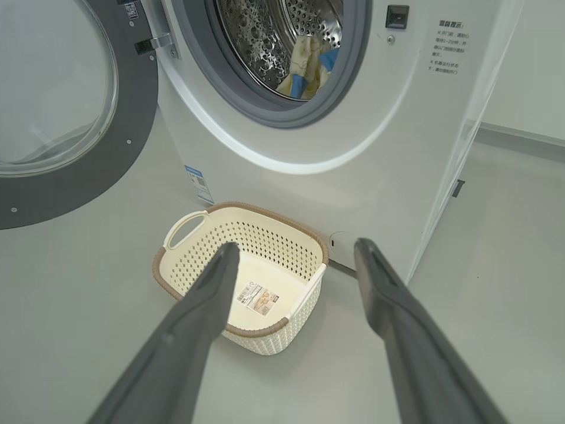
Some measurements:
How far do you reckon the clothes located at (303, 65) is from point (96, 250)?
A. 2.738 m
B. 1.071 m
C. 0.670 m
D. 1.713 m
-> C
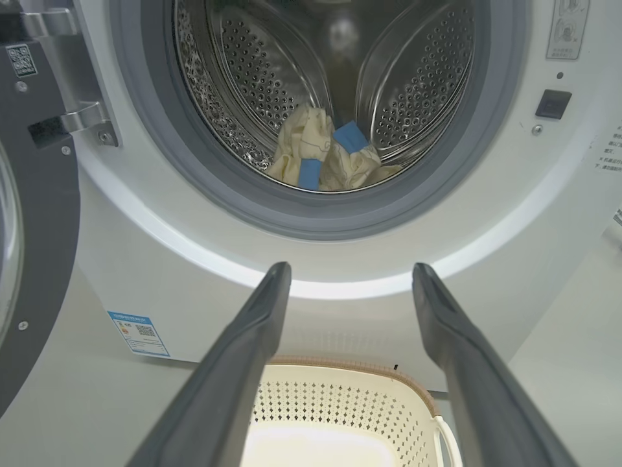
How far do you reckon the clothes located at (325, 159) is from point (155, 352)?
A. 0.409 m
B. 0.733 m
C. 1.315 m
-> A
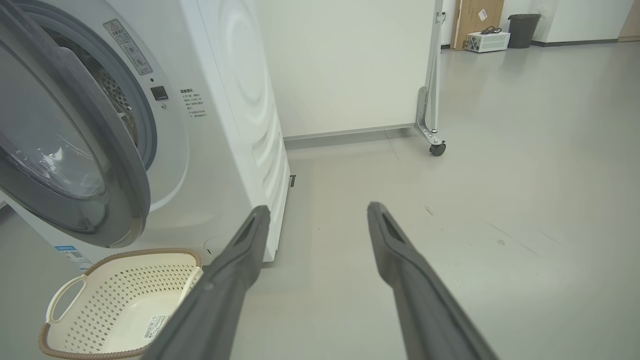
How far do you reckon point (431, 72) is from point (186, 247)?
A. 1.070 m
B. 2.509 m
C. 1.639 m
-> A
